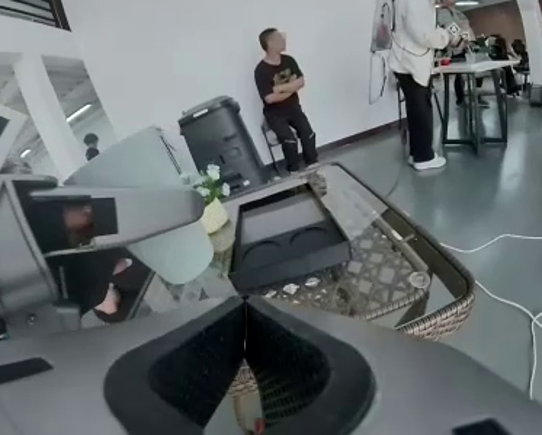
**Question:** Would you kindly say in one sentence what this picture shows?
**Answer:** The picture shows a gripper's view of a glass-topped woven table with a black box and a flower vase on it, with people in the room behind.

**Question:** When you look at this picture and think about how far things are from the camera, which would you say is nearer, the spot at (122, 243) or the spot at (281, 128)?
**Answer:** The spot at (122, 243).

**Question:** At what distance from the camera does the spot at (398, 323) appear in m?
**Answer:** 0.26 m.

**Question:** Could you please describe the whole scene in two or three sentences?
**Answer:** A wide view of an indoor room with white walls and a grey floor shows a glass-topped table with a woven rim, holding an open black box and a small vase of white flowers. Behind it, a person in dark clothes sits against the wall with folded arms beside a large dark case, while another person in a white top stands near a high table on the right. Dark grey gripper parts fill the bottom and left edges of the view.

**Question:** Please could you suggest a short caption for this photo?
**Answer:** Gripper facing a glass-topped woven table

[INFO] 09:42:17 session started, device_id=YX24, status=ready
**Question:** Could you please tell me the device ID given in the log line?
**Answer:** The device ID in the log line is YX24.

**Question:** How much further from the lens than the tray at pixel (289, 239) is the spot at (394, 160) in m?
**Answer:** 1.51 m.

